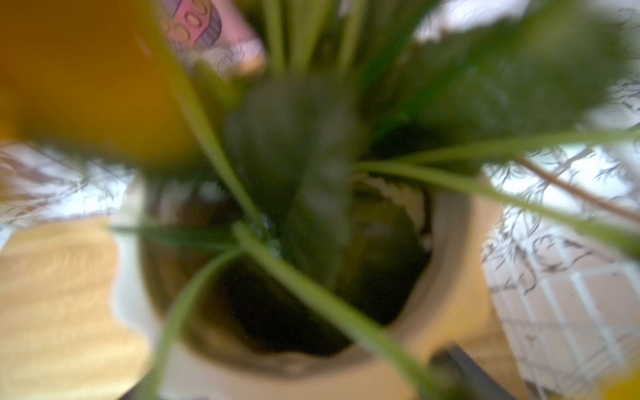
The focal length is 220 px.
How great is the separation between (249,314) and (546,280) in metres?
0.15

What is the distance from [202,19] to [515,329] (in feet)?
1.16

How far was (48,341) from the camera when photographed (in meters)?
0.12

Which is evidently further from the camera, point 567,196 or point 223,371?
point 567,196

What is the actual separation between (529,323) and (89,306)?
233 millimetres

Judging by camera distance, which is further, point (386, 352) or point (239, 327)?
point (239, 327)

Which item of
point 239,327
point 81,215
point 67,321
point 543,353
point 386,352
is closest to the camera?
point 386,352

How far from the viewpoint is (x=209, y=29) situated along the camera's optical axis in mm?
250

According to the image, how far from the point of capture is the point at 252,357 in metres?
0.06

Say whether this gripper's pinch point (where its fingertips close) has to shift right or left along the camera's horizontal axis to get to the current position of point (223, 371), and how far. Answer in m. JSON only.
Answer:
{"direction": "left", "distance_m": 0.020}

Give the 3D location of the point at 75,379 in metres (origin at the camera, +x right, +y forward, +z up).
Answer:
(-0.120, 0.113, -0.086)

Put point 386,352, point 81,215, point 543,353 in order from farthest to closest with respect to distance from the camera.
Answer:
1. point 81,215
2. point 543,353
3. point 386,352

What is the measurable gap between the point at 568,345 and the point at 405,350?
11.8 cm

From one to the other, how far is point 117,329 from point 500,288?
8.00 inches

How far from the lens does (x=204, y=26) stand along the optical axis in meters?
0.25

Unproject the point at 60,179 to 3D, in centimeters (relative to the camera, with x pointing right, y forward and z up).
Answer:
(-21.4, 18.8, 1.4)

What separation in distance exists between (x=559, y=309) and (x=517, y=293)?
1.7cm

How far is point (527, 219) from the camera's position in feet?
0.42

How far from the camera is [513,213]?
0.13 meters

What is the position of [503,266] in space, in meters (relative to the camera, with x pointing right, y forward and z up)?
(0.101, 0.120, -0.035)

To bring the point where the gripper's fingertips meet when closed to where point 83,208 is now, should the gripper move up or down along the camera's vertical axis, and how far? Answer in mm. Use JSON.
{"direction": "up", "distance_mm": 42}

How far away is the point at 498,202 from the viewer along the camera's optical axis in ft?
0.21

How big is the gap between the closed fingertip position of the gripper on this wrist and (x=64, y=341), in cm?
14.1

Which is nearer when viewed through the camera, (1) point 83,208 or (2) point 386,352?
(2) point 386,352

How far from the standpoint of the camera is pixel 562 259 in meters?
0.12

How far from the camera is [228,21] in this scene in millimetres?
251

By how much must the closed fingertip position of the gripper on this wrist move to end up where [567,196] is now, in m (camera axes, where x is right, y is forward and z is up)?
(0.144, 0.033, 0.051)
